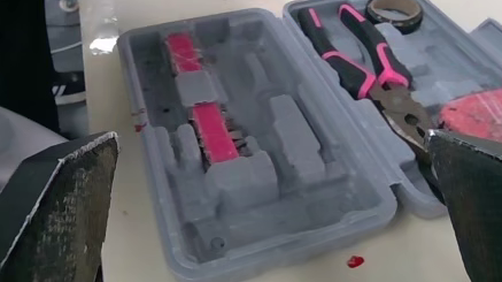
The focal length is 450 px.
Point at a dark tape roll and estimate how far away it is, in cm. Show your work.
Position in the image: (396, 2)
Edges: (369, 0), (421, 20)
Size in the image = √((421 - 369)² + (20 - 0)²) = 56 px
Actual size ≈ 4.3 cm
Depth = focal length · actual size / size in the image = 450 · 4.3 / 56 = 34.6 cm
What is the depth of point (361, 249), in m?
0.224
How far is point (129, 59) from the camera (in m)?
0.299
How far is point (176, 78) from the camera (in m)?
0.290
